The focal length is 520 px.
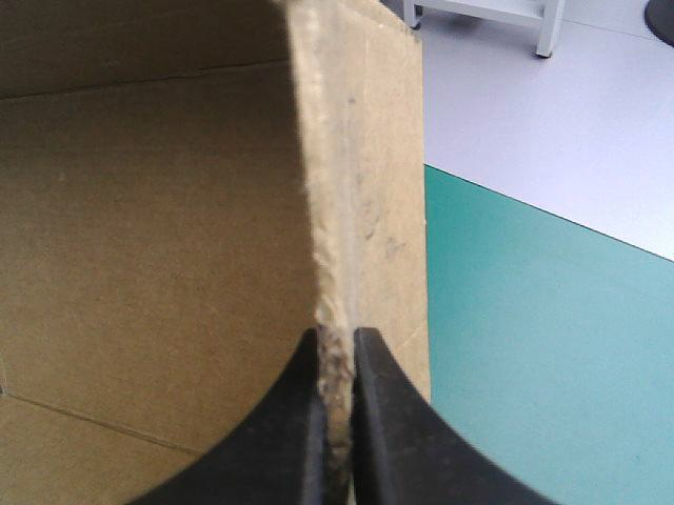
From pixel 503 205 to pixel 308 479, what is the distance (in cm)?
61.1

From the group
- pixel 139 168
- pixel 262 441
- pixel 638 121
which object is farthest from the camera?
pixel 638 121

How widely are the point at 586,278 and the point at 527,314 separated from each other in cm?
7.9

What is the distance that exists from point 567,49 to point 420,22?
2.319 feet

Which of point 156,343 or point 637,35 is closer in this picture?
point 156,343

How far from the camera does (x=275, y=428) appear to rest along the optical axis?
0.08 meters

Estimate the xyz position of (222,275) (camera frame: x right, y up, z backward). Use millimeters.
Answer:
(-49, -20, -225)

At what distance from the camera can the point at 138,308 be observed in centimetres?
24.7

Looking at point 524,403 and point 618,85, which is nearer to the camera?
point 524,403

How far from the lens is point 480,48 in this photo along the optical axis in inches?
96.03

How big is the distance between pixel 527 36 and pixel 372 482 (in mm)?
2712

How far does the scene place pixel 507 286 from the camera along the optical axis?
570 millimetres

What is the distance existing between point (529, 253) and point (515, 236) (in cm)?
2.7

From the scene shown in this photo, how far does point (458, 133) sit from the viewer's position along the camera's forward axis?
2137 mm

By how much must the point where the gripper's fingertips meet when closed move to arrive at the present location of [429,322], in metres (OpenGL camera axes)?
(0.098, -0.069, -0.434)

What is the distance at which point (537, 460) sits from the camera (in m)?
0.46

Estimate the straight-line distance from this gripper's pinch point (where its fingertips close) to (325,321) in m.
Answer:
0.03

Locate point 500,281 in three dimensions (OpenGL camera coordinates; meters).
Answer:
(0.182, -0.059, -0.575)

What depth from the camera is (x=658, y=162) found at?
1.88 meters

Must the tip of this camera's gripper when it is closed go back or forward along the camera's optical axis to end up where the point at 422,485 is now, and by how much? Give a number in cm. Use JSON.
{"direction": "back", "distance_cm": 5.9}

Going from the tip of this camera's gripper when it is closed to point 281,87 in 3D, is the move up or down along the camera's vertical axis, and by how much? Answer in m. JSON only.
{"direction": "up", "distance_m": 0.087}

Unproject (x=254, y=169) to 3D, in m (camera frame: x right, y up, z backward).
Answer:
(-0.033, 0.024, -0.212)

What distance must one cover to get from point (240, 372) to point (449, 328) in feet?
1.19

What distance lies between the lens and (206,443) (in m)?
0.24

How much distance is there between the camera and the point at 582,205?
1819mm

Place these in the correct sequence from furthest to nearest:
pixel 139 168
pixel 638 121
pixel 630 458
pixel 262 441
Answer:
pixel 638 121, pixel 630 458, pixel 139 168, pixel 262 441

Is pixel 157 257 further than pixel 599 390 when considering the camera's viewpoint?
No
